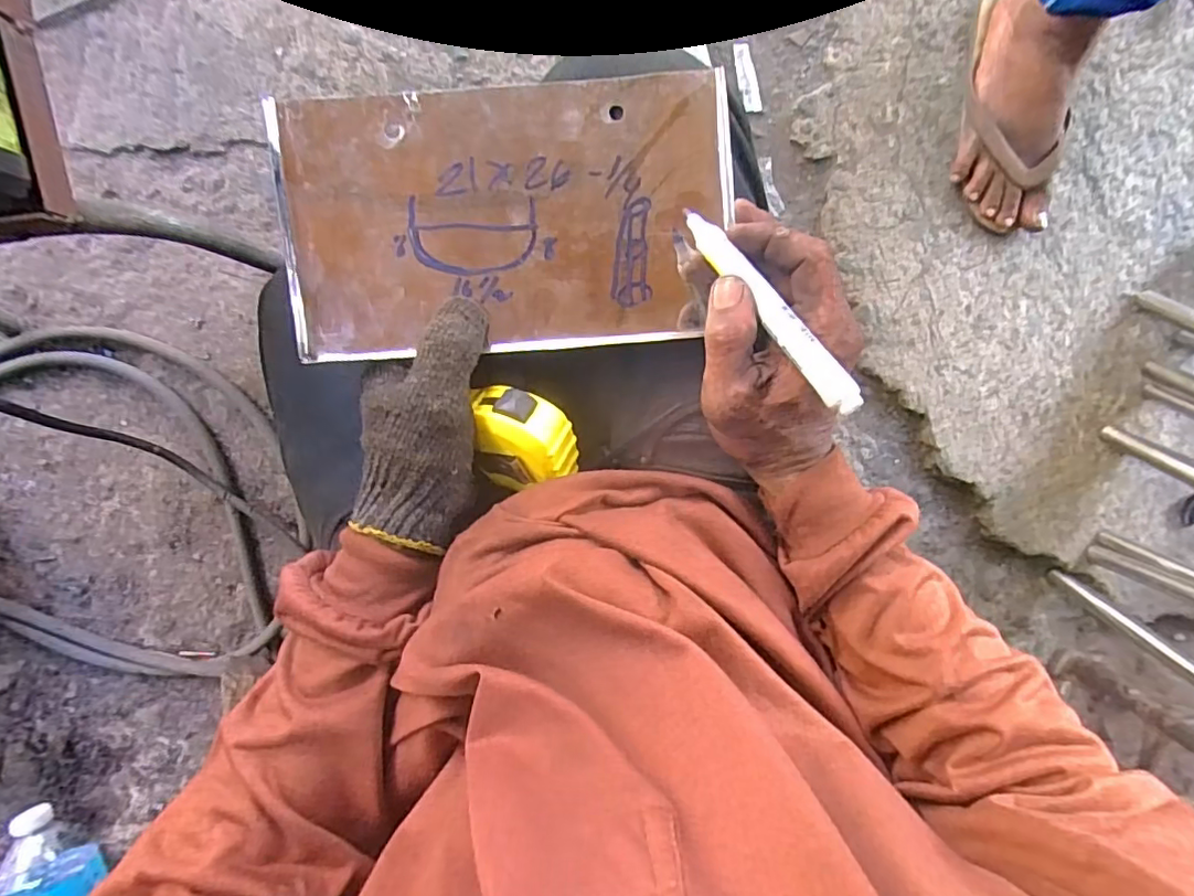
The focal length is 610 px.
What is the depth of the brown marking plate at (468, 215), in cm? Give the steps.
Edge pixels: (283, 233), (732, 203)
True size: about 24.2 cm
Size in pixels = sqrt((732 - 283)^2 + (233 - 203)^2) = 450 px
Distance from the camera = focal length * true size / size in pixels = 610 * 24.2 / 450 = 32.8 cm
